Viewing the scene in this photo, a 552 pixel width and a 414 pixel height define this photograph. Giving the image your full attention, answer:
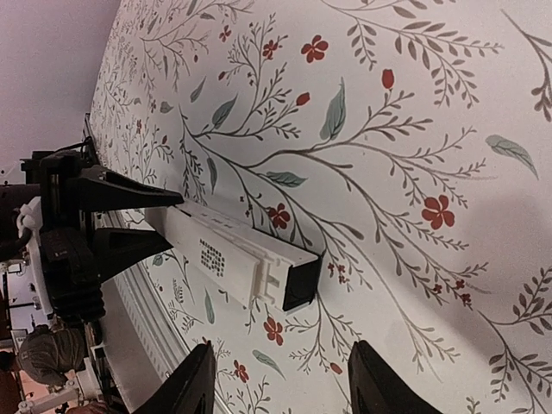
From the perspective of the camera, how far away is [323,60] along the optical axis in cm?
14.0

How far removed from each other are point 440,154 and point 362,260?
60 millimetres

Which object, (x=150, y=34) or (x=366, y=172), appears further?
(x=150, y=34)

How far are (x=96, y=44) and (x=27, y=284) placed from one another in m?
3.425

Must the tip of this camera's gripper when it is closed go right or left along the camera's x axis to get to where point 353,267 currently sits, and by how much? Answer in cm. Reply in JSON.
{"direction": "right", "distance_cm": 3.5}

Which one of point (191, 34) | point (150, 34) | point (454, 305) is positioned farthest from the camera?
point (150, 34)

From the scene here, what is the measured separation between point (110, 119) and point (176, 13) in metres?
0.236

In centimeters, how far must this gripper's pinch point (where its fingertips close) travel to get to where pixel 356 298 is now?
5.7

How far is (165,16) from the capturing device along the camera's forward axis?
0.277 meters

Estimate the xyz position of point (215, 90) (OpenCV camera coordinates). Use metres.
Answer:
(-0.047, -0.087, 0.207)

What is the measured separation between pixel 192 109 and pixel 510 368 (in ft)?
0.872

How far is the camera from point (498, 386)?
3.33 inches

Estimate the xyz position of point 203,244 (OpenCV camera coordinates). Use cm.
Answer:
(-4.3, 2.3, 17.0)

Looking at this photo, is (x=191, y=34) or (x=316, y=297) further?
(x=191, y=34)

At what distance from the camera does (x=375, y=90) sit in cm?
12.3

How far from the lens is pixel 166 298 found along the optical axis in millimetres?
283

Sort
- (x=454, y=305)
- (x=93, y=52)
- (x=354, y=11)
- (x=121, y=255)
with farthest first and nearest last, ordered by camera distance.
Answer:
(x=93, y=52), (x=121, y=255), (x=354, y=11), (x=454, y=305)

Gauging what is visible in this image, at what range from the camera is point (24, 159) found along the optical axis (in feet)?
1.186

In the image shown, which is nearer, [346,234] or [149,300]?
[346,234]

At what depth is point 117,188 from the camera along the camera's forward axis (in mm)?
174

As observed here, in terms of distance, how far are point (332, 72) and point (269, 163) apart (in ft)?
0.208

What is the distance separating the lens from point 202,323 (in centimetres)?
23.6

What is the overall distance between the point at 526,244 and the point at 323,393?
0.135m

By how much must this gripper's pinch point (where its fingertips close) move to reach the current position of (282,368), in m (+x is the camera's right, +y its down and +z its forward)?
(0.002, 0.054, 0.079)

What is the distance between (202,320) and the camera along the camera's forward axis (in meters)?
0.236

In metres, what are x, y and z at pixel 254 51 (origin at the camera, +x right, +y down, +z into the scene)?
(-0.015, -0.101, 0.175)

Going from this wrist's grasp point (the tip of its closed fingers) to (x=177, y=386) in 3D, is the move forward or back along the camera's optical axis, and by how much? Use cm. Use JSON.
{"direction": "back", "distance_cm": 2.9}
